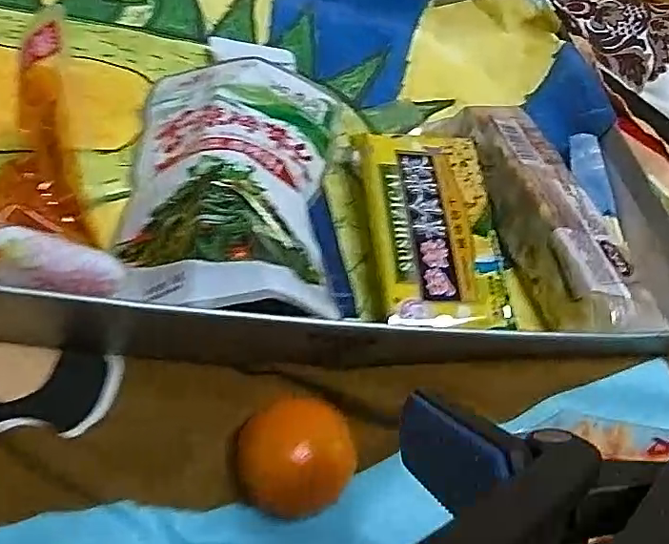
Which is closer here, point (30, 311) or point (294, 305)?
point (30, 311)

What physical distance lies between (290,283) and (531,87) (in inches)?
9.78

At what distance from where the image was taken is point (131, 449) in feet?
0.621

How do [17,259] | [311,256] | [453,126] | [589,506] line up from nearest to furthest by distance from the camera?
1. [589,506]
2. [17,259]
3. [311,256]
4. [453,126]

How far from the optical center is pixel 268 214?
0.248 meters

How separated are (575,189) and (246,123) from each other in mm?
149

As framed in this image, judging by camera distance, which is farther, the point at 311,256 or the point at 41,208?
the point at 311,256

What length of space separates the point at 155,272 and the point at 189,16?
7.54 inches

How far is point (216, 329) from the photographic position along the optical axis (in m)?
0.211

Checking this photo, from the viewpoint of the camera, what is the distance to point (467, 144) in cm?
30.4

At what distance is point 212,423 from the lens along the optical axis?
0.204 meters

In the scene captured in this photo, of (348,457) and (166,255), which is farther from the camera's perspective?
(166,255)

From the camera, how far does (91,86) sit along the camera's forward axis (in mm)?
307

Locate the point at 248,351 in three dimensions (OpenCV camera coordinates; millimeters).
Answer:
(-27, 25, 220)

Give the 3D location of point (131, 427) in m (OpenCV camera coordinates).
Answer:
(-0.057, 0.046, 0.196)

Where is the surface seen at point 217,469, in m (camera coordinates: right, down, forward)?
(-0.031, 0.056, 0.192)

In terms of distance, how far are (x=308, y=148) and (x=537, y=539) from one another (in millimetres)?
235

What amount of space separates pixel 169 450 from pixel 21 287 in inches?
2.55

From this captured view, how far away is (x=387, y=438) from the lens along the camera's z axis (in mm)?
217

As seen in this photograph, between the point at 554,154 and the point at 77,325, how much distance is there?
0.748 ft

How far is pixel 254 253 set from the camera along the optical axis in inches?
8.90

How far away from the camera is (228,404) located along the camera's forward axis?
0.211 meters

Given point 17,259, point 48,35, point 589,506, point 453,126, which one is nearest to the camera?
point 589,506
